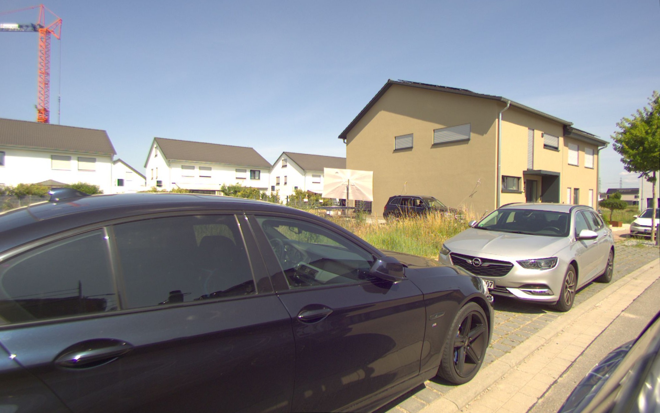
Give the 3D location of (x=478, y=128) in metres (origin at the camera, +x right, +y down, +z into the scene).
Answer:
(8.10, -3.76, 18.08)

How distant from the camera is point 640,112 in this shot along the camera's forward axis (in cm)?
1426

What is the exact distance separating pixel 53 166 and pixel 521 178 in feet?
135

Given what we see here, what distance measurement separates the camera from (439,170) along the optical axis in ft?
63.5

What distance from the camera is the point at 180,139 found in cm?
4785

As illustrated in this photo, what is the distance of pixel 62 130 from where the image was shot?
1514 inches

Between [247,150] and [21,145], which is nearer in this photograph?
[21,145]

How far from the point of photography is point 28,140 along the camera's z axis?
110 feet

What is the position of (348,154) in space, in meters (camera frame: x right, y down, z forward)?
(1.69, -3.51, 25.81)

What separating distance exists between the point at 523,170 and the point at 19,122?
47.7 meters

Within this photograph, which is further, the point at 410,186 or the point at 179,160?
the point at 179,160

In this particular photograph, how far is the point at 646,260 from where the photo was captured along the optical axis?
365 inches

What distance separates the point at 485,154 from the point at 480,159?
377mm

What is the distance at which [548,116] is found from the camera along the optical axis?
2017 cm

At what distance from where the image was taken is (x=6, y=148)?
31803 millimetres

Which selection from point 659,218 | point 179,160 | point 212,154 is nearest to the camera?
point 659,218

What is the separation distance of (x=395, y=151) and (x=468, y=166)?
5.20 metres

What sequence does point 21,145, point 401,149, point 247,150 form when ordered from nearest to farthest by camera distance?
point 401,149, point 21,145, point 247,150

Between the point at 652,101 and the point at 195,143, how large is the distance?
47.3 metres

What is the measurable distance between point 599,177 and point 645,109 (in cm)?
1347

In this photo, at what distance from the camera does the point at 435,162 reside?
19.6 metres

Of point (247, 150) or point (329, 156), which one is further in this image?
point (329, 156)

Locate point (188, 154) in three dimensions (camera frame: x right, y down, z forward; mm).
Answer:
(-17524, -5978, 43749)
